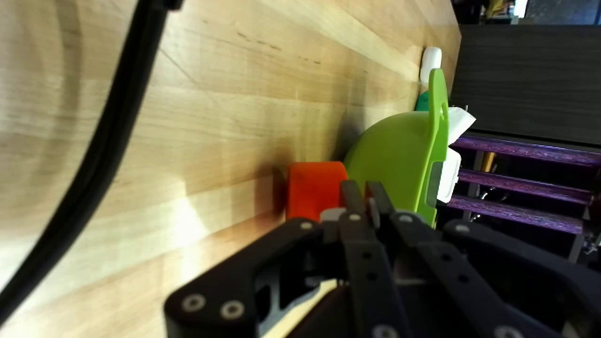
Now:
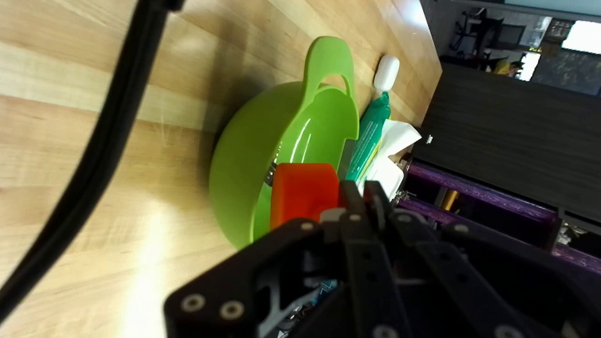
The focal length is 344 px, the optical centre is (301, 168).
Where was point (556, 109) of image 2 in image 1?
[584, 46]
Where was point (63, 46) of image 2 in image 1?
[241, 170]
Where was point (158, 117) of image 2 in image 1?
hidden
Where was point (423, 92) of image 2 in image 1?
[450, 63]
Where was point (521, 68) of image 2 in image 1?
[514, 2]
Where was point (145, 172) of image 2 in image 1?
hidden
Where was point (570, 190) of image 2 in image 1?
out of view
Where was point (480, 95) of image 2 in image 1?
[500, 49]
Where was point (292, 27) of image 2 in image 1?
[368, 63]
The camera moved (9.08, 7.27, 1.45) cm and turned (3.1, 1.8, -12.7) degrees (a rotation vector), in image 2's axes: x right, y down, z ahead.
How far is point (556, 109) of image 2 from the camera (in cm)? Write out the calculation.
In image 1: (584, 46)
Lens distortion: small
With the camera's turn undone = (584, 46) rotated by (-3.1, -1.8, 12.7) degrees = (580, 130)
Shift in x = 580 − 556 = 24 px
Pixels from centre = 580 − 301 = 279 px
Depth = (focal length × move right − pixels from centre × move ahead) / shift = (344 × 9.08 − 279 × 1.45) / 24 = (3123.52 − 404.55) / 24 = 2718.97 / 24 = 113.3 cm
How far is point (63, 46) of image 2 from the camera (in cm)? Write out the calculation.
In image 1: (241, 170)
Lens distortion: small
With the camera's turn undone = (241, 170) rotated by (-3.1, -1.8, 12.7) degrees = (229, 174)
Shift in x = 229 − 63 = 166 px
Pixels from centre = 229 − 301 = -72 px
Depth = (focal length × move right − pixels from centre × move ahead) / shift = (344 × 9.08 − (-72) × 1.45) / 166 = (3123.52 − (-104.4)) / 166 = 3227.92 / 166 = 19.4 cm
